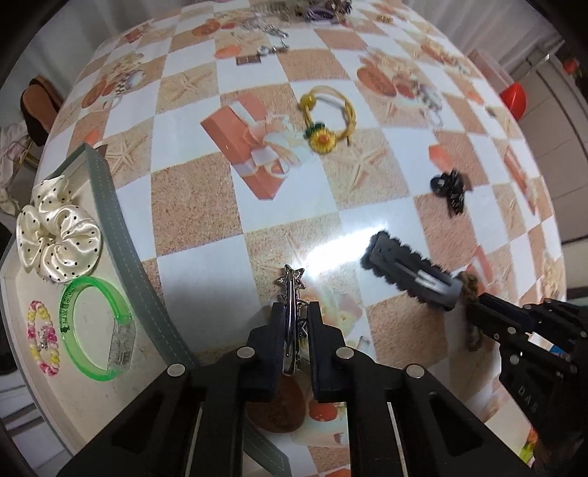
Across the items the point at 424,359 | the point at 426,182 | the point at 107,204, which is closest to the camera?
the point at 107,204

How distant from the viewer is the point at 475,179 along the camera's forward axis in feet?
0.565

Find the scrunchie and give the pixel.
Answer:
[57,239]

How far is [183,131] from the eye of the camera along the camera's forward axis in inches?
5.91

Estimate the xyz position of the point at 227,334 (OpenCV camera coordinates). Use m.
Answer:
(-0.043, 0.052, 0.131)

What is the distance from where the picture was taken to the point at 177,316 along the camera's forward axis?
13.0 centimetres

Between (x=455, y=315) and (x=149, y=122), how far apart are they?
1.027 ft

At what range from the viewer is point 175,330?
0.416ft

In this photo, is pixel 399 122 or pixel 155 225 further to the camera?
pixel 399 122

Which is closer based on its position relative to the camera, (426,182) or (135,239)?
(135,239)

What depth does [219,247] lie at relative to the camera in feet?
0.457

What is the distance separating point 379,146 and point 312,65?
0.117 meters

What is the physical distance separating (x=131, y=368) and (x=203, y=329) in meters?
0.069

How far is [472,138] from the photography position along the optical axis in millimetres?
183

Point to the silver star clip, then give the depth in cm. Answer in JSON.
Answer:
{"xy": [292, 316], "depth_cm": 12.0}

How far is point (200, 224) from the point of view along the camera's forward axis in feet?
0.461

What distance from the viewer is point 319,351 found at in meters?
0.082

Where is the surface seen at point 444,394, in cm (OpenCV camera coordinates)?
(4.7, 4.6, 5.0)

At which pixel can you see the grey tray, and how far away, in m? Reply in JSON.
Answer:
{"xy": [110, 206], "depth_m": 0.119}

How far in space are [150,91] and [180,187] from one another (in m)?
0.140
